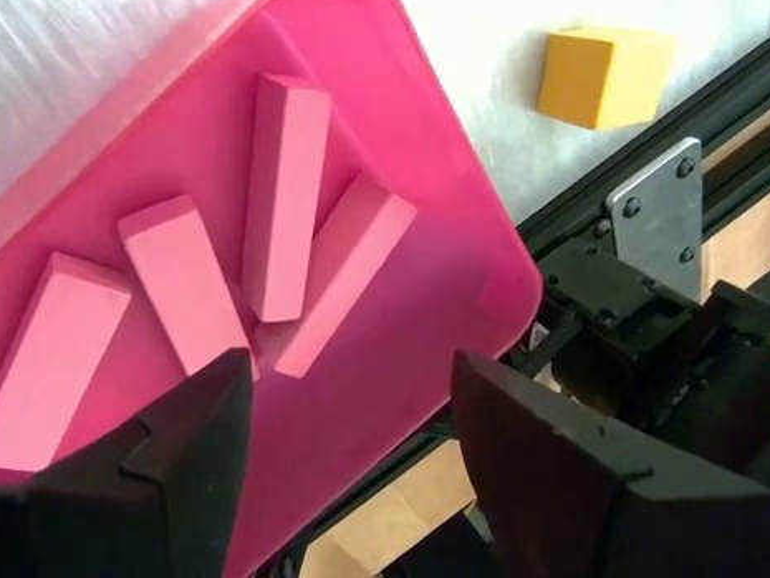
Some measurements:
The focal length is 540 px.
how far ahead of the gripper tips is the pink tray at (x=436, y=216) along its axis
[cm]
8.3 centimeters from the fingertips.
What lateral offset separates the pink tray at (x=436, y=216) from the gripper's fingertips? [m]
Looks like 0.032 meters to the right.
